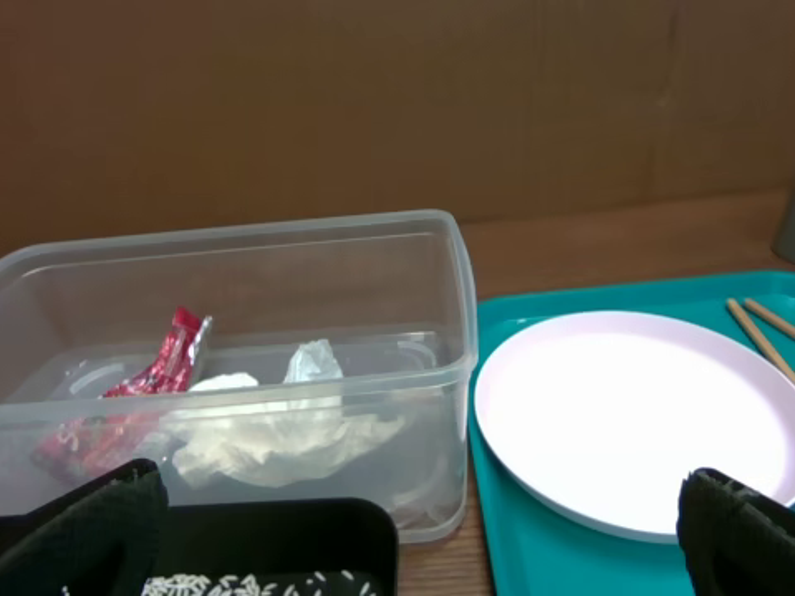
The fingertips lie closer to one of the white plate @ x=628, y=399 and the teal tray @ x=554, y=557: the teal tray.
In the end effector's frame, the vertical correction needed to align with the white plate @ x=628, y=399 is 13.5 cm down.
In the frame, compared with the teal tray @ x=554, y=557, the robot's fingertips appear higher.
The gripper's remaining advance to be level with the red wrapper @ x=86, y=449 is 11.2 cm.
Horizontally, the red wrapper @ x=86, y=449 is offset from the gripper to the left.
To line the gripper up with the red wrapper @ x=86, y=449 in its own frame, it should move 15.0 cm left and 9.2 cm down.
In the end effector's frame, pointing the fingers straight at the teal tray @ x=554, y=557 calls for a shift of 6.3 cm right and 15.5 cm down.
